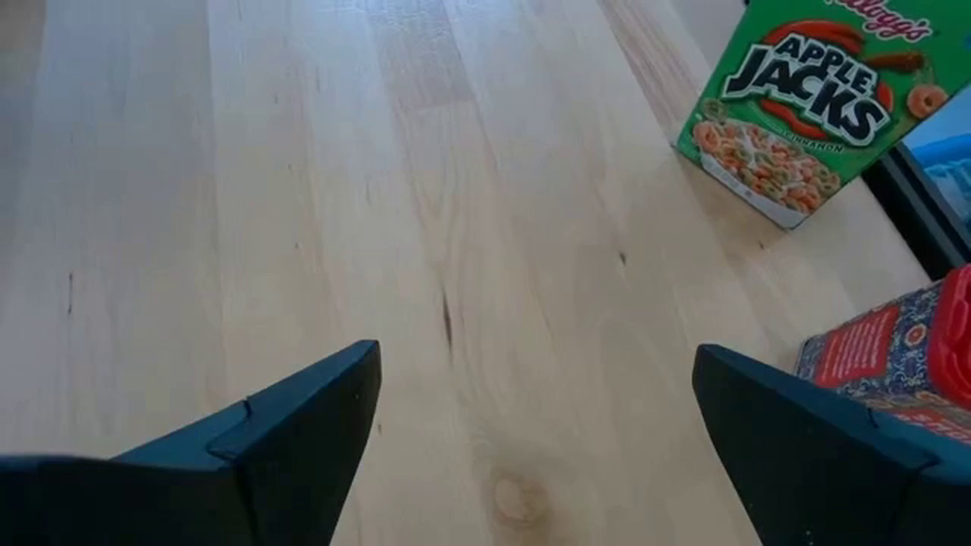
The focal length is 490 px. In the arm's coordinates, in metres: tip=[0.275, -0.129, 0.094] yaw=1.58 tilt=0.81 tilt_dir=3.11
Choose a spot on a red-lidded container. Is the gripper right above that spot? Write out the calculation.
Red-lidded container: at (891, 358)
Spot straight below the gripper: (507, 436)
Offset right in the image ~ 0.121 m
Offset up in the image ~ 0.014 m
Image right, in the arm's axes = (cos(yaw), sin(yaw)) = (cos(1.58), sin(1.58)) = (-0.009, 1.000)
Image up, in the arm's axes = (-sin(yaw), cos(yaw)) = (-1.000, -0.009)
Move = offset right * image right + offset up * image up = 0.121 * (-0.009, 1.000) + 0.014 * (-1.000, -0.009) = (-0.015, 0.121) m
Target = tip + move = (0.275, -0.129) + (-0.015, 0.121) = (0.260, -0.008) m
Distance to move = sqrt((-0.015)**2 + 0.121**2) = 0.122 m
Lined up (within 0.02 m)? 0.122 >= 0.02, so no
